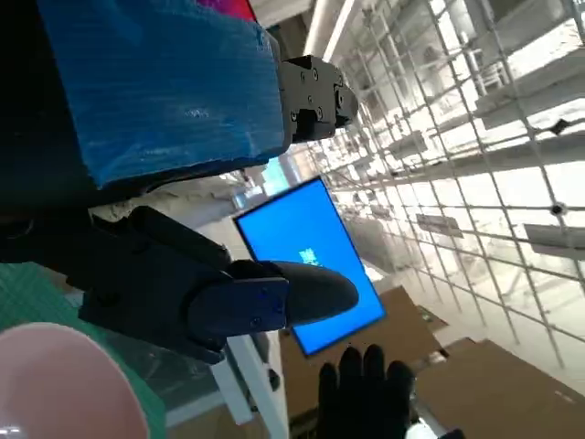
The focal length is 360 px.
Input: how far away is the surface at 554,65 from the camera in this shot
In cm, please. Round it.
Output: Close to 235 cm.
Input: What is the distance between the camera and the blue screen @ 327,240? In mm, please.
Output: About 1331 mm.
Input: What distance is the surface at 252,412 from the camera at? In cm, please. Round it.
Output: It's 119 cm away.
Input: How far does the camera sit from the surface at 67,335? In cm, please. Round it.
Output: 26 cm from the camera.
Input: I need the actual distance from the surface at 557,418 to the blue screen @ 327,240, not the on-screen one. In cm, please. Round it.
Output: approx 221 cm
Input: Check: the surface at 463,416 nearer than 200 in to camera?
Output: Yes.
